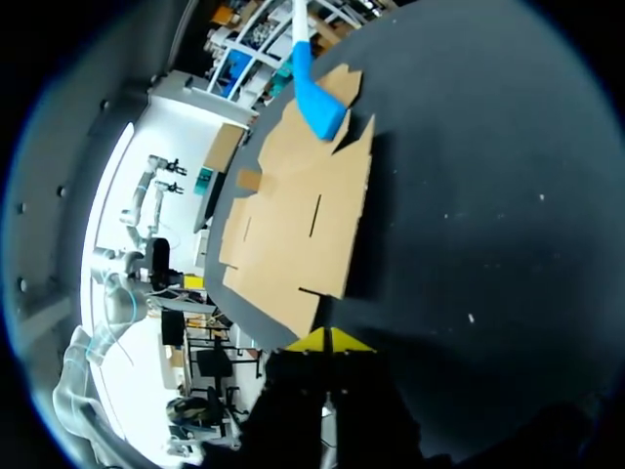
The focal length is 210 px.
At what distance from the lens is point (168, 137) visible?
217.0 cm

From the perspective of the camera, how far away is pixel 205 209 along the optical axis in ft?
3.986

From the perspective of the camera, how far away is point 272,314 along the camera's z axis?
20.7 cm

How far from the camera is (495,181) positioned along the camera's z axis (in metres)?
0.078

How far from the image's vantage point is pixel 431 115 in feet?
0.372

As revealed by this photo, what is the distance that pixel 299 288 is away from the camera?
18.2 centimetres

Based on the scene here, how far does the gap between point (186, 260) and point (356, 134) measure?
10.853 feet

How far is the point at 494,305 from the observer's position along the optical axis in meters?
0.070

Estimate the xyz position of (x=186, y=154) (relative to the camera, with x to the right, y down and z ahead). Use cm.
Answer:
(-227.8, -155.1, 244.7)

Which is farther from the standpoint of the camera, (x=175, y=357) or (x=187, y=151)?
(x=187, y=151)

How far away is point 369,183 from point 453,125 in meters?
0.079

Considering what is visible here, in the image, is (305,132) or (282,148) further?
(282,148)

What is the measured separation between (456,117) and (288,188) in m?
0.206

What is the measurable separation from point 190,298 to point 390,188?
2108 millimetres

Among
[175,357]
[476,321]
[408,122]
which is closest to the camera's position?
[476,321]

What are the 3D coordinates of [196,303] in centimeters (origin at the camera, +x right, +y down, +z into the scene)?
(-122.2, 49.0, 159.0)

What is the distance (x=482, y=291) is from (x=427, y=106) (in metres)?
0.138

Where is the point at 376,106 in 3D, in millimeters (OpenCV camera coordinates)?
(48, -141, 160)

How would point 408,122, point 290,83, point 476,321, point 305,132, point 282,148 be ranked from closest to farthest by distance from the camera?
point 476,321
point 408,122
point 305,132
point 282,148
point 290,83

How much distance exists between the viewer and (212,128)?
2.618 m

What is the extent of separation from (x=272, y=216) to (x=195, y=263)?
2.756 meters

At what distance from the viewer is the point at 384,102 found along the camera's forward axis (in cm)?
15.3

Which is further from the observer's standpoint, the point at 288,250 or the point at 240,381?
the point at 240,381
